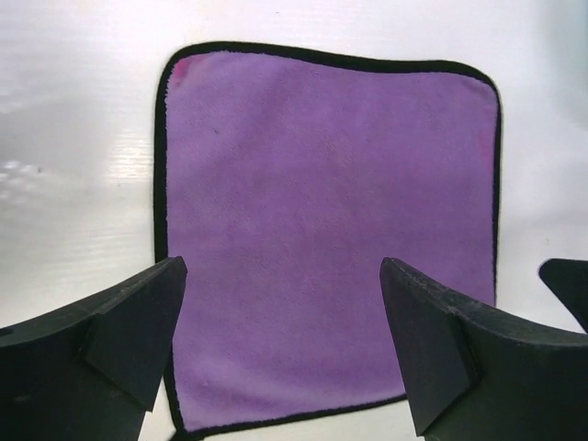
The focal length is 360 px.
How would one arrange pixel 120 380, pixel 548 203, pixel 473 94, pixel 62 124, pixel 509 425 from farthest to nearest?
pixel 548 203
pixel 473 94
pixel 62 124
pixel 120 380
pixel 509 425

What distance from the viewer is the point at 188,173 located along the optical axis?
0.245 meters

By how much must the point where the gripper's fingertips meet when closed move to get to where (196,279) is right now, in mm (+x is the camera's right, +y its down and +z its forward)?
(-65, 22, 104)

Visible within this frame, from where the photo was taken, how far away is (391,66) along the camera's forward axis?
280 mm

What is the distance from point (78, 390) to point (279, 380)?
0.221m

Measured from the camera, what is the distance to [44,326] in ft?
0.259

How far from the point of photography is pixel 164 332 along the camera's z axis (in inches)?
5.05

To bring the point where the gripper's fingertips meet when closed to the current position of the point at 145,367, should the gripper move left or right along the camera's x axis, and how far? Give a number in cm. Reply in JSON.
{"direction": "left", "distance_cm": 4.1}

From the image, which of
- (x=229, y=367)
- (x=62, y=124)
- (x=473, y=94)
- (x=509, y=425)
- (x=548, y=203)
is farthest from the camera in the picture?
(x=548, y=203)

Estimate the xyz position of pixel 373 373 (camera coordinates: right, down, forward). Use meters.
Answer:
(0.065, 0.125, 0.302)

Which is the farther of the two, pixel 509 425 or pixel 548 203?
pixel 548 203

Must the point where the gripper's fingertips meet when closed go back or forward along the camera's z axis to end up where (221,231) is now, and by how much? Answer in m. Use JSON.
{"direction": "forward", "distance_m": 0.106}

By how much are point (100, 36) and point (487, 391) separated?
10.51 inches

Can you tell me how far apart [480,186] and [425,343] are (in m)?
0.258

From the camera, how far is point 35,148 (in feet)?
0.715

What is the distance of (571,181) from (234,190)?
1.070ft

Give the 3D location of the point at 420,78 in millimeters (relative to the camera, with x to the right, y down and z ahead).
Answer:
(100, -119, 288)

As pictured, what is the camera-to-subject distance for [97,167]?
229 millimetres

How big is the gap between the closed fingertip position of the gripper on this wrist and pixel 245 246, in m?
0.116

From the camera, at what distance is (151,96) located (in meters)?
0.234

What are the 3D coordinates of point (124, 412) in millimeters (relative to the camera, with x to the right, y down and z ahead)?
(-48, 52, 98)

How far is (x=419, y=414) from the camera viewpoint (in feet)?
0.354

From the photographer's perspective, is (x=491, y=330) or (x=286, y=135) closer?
(x=491, y=330)

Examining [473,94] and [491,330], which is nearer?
[491,330]

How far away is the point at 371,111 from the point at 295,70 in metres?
0.067

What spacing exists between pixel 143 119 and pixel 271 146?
87 millimetres

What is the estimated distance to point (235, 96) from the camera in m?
0.249
